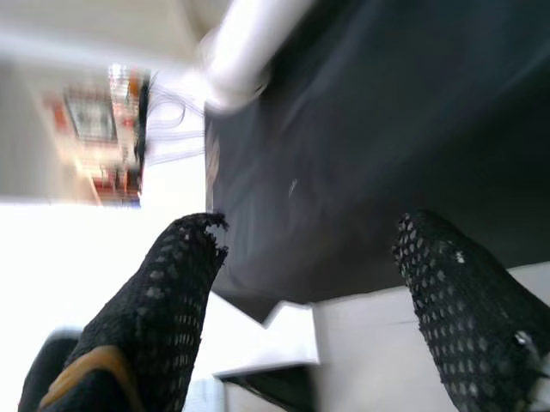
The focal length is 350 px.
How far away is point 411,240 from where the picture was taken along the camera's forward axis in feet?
0.298

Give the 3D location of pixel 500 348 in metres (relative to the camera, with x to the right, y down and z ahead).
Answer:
(0.038, 0.025, 0.059)

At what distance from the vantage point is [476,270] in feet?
0.219

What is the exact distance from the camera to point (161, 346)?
0.060 meters

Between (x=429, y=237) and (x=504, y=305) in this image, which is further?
(x=429, y=237)

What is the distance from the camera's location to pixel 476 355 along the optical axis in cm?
6.3

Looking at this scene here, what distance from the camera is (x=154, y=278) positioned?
0.210 ft

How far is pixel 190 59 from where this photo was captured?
279 millimetres

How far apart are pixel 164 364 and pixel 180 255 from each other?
0.067 ft

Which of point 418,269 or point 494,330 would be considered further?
point 418,269

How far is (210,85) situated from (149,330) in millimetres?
252

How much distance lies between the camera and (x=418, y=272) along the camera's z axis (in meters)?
0.085

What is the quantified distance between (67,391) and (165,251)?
1.07 inches

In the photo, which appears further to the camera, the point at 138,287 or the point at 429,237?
the point at 429,237

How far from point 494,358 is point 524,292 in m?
0.014

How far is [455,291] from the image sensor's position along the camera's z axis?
69mm

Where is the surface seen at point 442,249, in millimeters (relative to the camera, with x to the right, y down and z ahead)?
(36, 10, 75)

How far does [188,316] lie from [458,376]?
55 mm

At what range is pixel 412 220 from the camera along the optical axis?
94 mm

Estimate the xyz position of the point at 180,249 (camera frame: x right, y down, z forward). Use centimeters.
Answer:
(-2.0, 1.0, 7.2)

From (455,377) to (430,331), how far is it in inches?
0.50
